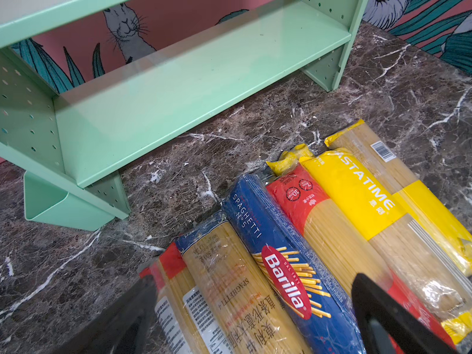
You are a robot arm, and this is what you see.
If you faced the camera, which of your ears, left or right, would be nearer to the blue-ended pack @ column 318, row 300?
left
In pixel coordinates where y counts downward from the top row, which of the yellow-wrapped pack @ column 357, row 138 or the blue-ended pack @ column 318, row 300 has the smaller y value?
the yellow-wrapped pack
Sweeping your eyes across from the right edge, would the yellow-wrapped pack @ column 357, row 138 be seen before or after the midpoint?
before
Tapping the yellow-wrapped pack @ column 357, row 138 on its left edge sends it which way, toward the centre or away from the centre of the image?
away from the centre
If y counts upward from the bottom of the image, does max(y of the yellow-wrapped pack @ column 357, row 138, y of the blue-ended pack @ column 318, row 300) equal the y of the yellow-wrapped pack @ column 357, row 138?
yes
